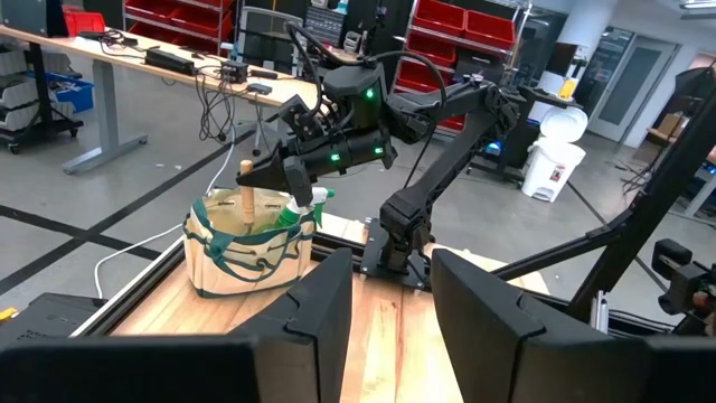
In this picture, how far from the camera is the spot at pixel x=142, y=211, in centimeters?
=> 208.8 centimeters.
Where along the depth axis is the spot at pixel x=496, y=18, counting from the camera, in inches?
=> 151.9 inches.
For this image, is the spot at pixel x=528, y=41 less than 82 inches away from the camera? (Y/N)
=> N.
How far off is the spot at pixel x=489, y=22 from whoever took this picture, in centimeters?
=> 388.9 centimeters.
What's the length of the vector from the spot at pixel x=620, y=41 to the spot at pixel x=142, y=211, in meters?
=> 5.820 meters.
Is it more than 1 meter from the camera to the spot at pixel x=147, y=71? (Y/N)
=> Y.
